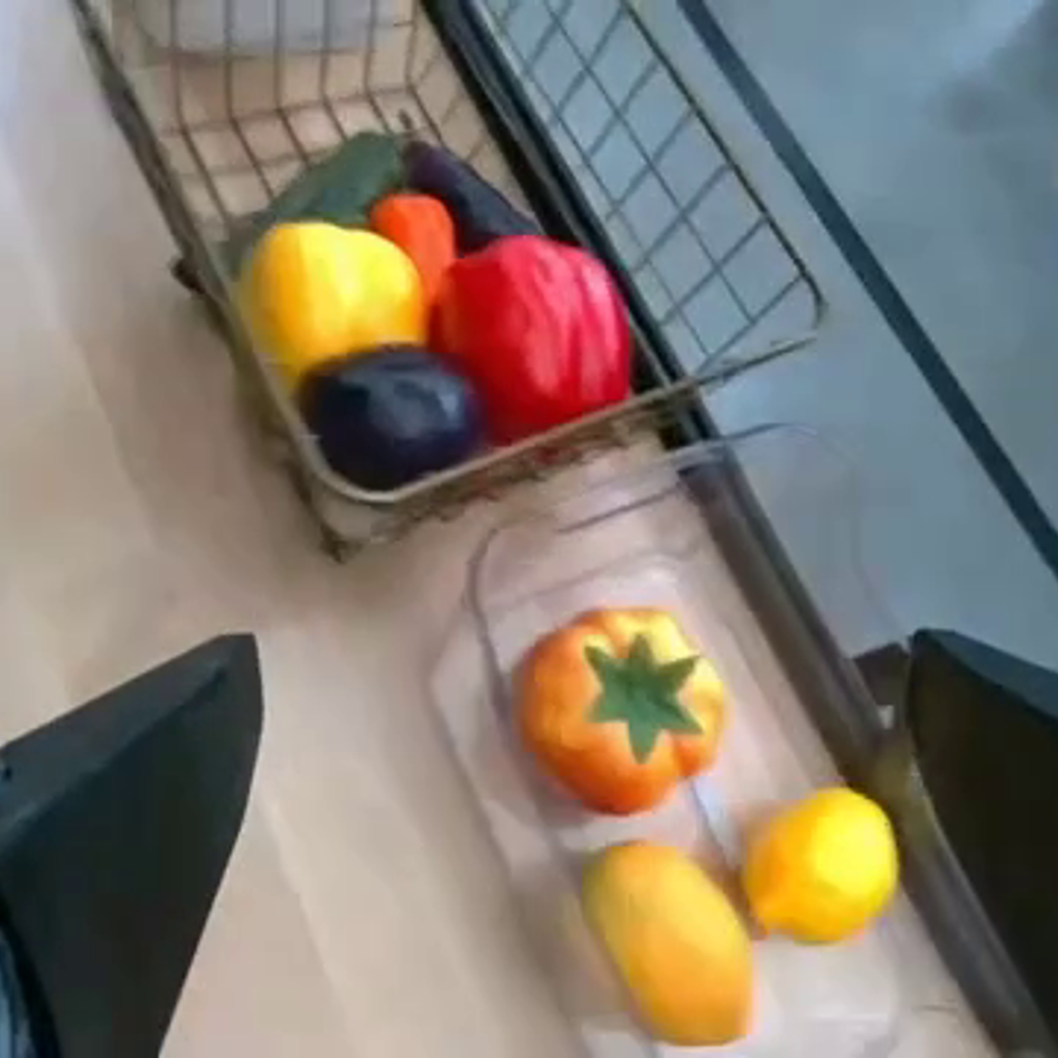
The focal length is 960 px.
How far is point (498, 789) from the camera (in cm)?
38.6
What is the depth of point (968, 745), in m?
0.093
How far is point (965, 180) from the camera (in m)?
1.837
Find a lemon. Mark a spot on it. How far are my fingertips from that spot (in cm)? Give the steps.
Where the fingertips would meet: pixel (576, 695), depth ≈ 10.9 cm
Lemon: pixel (821, 868), depth ≈ 36.4 cm
Forward = object depth - fingertip depth = 36.4 - 10.9 = 25.5 cm
Right of the fingertips ≈ 11.8 cm
Down from the fingertips ≈ 11.0 cm
Straight-line distance = √(forward² + right² + down²) = √(25.5² + 11.8² + 11.0²) = 30.2 cm
